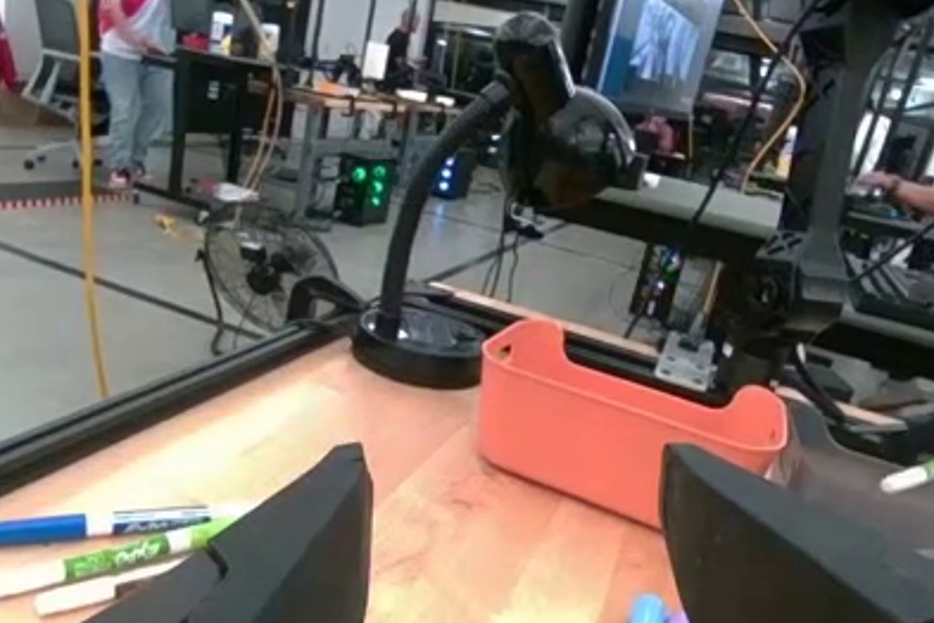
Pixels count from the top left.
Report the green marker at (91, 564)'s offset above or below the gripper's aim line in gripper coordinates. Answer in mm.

down by 163 millimetres

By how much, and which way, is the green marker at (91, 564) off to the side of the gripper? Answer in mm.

left by 171 millimetres

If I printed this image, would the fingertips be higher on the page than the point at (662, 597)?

yes

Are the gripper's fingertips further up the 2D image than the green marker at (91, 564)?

yes

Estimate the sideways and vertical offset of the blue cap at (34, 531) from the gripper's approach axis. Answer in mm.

left by 205 millimetres, down by 156 millimetres

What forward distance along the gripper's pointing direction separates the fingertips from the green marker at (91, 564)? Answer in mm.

199 millimetres

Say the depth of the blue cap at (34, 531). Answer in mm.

366 millimetres

